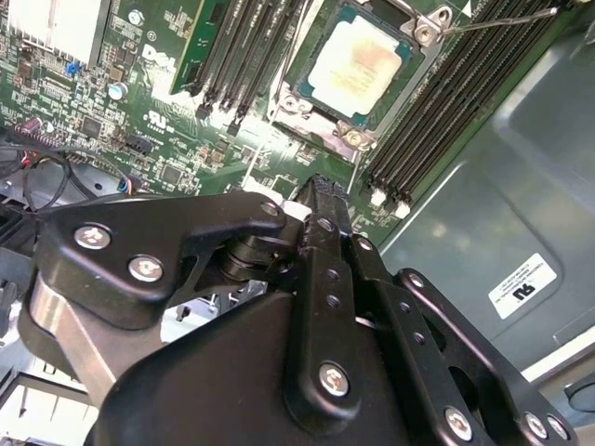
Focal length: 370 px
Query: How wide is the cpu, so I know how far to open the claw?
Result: 1.7 in
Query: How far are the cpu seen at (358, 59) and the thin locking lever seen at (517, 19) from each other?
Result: 3.4 in
